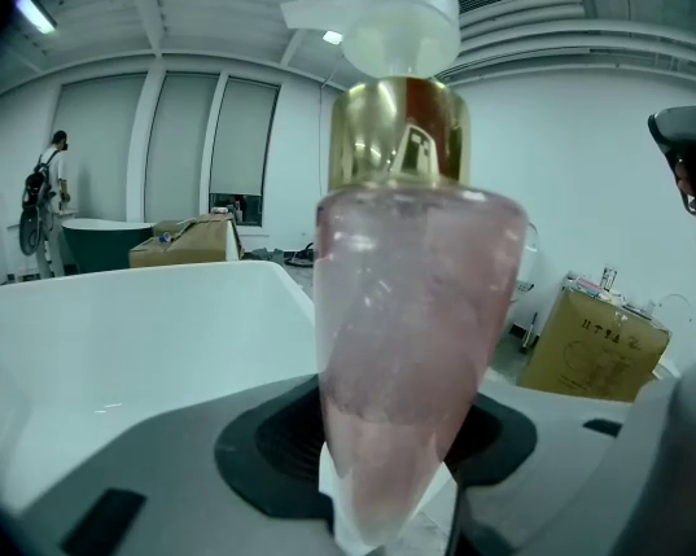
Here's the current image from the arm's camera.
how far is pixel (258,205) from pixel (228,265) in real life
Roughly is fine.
The distance is about 279cm.
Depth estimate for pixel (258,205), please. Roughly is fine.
It's 296cm away.
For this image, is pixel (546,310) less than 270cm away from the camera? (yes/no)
Yes
